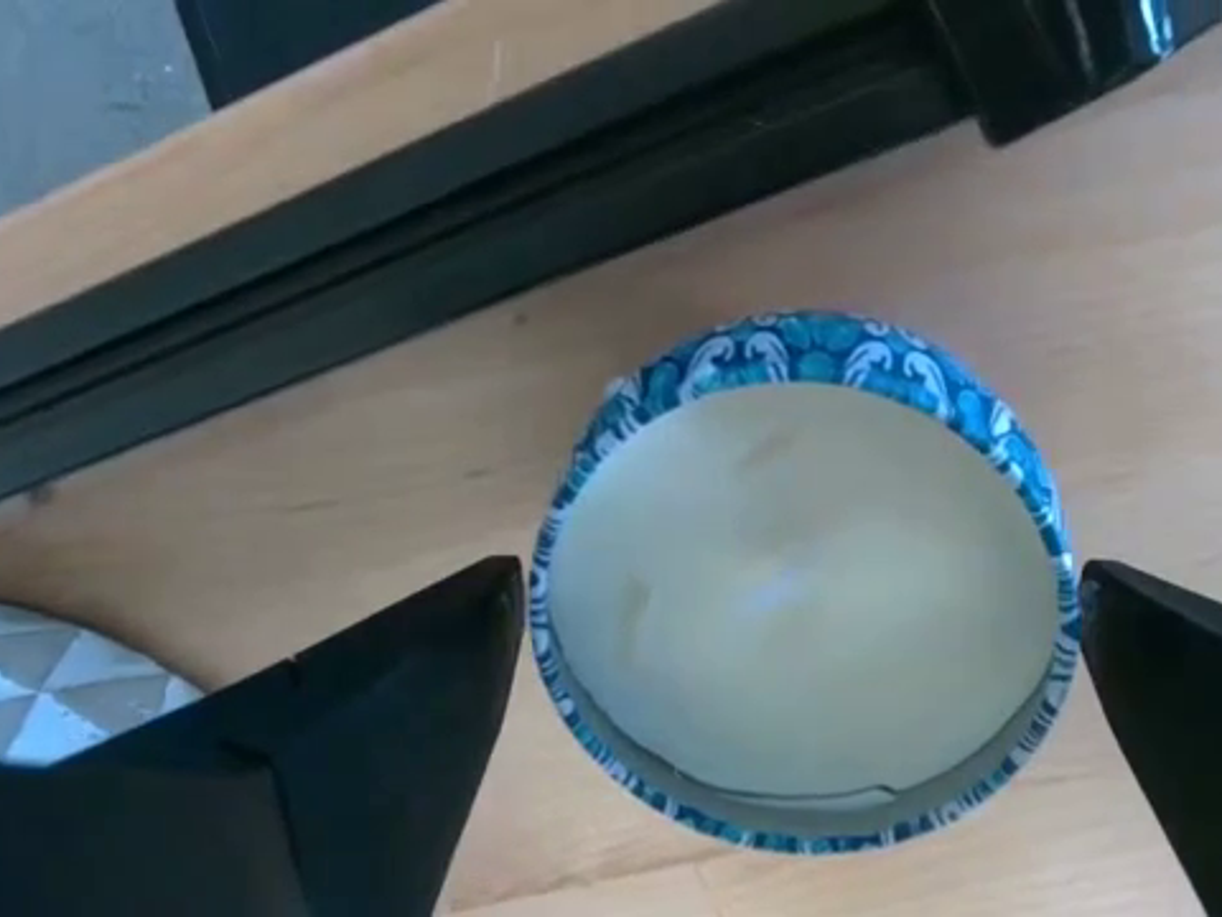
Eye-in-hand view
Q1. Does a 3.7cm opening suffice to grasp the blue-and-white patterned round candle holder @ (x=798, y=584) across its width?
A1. No

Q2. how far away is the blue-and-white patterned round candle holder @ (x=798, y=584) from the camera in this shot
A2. 9.4cm from the camera.

